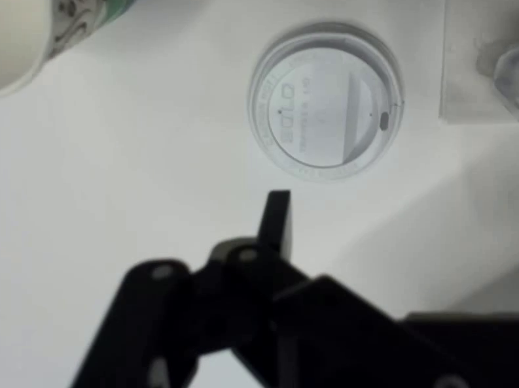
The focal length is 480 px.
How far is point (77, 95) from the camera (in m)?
0.289
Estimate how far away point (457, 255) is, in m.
0.321
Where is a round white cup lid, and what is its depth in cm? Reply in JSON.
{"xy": [325, 110], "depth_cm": 26.9}
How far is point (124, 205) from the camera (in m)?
0.320
